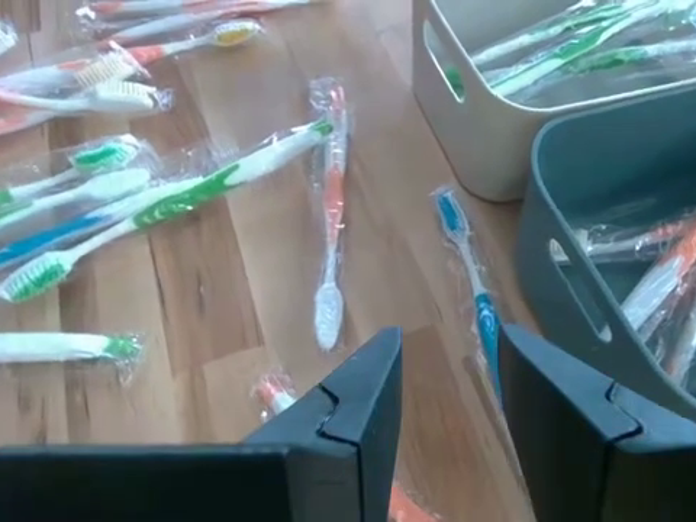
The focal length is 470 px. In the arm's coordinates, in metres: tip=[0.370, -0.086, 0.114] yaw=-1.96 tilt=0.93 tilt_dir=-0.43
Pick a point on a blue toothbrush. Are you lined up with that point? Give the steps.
Blue toothbrush: pixel (456, 226)
Going straight down, the gripper lands at: (420, 447)
Gap right in the picture ≈ 0.019 m
Gap up in the picture ≈ 0.113 m
Picture right, in the arm's axes = (cos(yaw), sin(yaw)) = (cos(-1.96), sin(-1.96)) = (-0.379, -0.925)
Picture up, in the arm's axes = (-sin(yaw), cos(yaw)) = (0.925, -0.379)
Move = gap right × picture right + gap up × picture up = 0.019 × (-0.379, -0.925) + 0.113 × (0.925, -0.379) = (0.097, -0.060) m
Target = tip + move = (0.370, -0.086) + (0.097, -0.060) = (0.467, -0.146) m
Length of the move = √(0.097² + (-0.060)²) = 0.114 m
Lined up (within 0.02 m)? 0.114 ≥ 0.02, so no
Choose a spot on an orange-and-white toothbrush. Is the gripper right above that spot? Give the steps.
Orange-and-white toothbrush: pixel (326, 93)
Going straight down, the gripper lands at: (420, 447)
Gap right in the picture ≈ -0.063 m
Gap up in the picture ≈ 0.220 m
Picture right, in the arm's axes = (cos(yaw), sin(yaw)) = (cos(-1.96), sin(-1.96)) = (-0.379, -0.925)
Picture up, in the arm's axes = (-sin(yaw), cos(yaw)) = (0.925, -0.379)
Move = gap right × picture right + gap up × picture up = -0.063 × (-0.379, -0.925) + 0.220 × (0.925, -0.379) = (0.227, -0.025) m
Target = tip + move = (0.370, -0.086) + (0.227, -0.025) = (0.597, -0.111) m
Length of the move = √(0.227² + (-0.025)²) = 0.228 m
Lined up (within 0.02 m)? 0.228 ≥ 0.02, so no
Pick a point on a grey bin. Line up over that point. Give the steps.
Grey bin: pixel (653, 147)
Going straight down, the gripper lands at: (420, 447)
Gap right in the picture ≈ 0.125 m
Gap up in the picture ≈ 0.149 m
Picture right, in the arm's axes = (cos(yaw), sin(yaw)) = (cos(-1.96), sin(-1.96)) = (-0.379, -0.925)
Picture up, in the arm's axes = (-sin(yaw), cos(yaw)) = (0.925, -0.379)
Move = gap right × picture right + gap up × picture up = 0.125 × (-0.379, -0.925) + 0.149 × (0.925, -0.379) = (0.090, -0.172) m
Target = tip + move = (0.370, -0.086) + (0.090, -0.172) = (0.460, -0.258) m
Length of the move = √(0.090² + (-0.172)²) = 0.194 m
Lined up already (within 0.02 m)? 0.194 ≥ 0.02, so no
